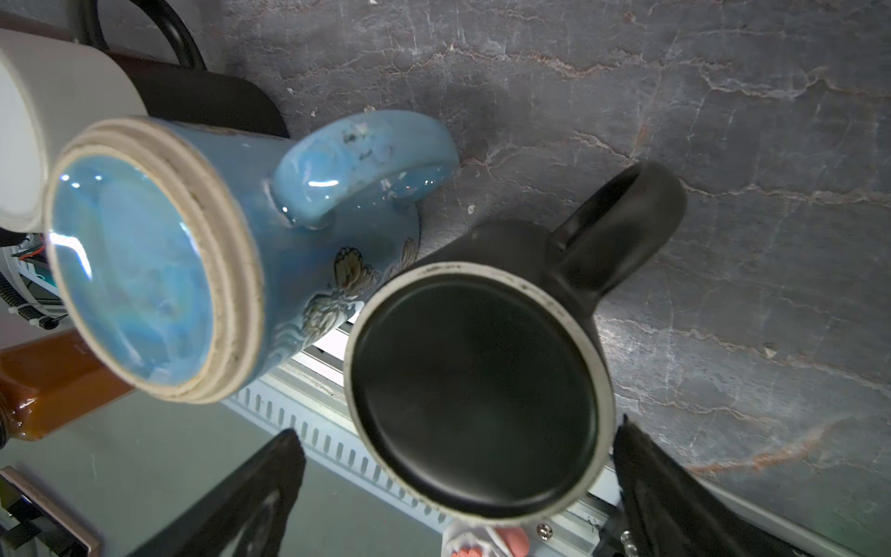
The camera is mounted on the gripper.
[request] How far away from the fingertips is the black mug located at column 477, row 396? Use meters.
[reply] 0.017
